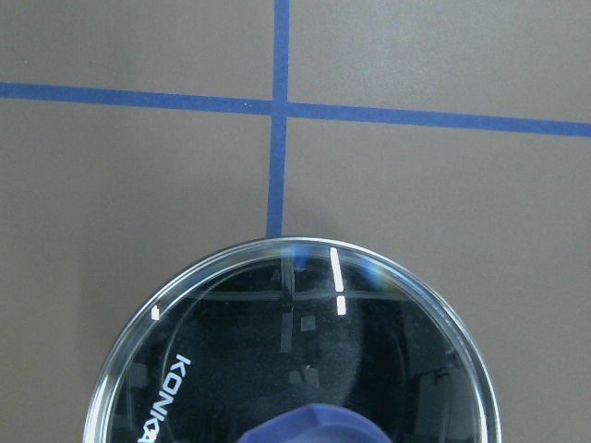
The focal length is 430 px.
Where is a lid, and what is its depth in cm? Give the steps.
Pixel: (181, 377)
Opposite edges: (117, 340), (471, 340)
Size in pixels = 471 − 117 = 354 px
Real size ≈ 16.7 cm
Depth = focal length × real size ÷ size in pixels = 430 × 16.7 ÷ 354 = 20.3 cm
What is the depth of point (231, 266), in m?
0.212
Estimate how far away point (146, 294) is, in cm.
26.6
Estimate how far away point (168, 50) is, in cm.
28.0
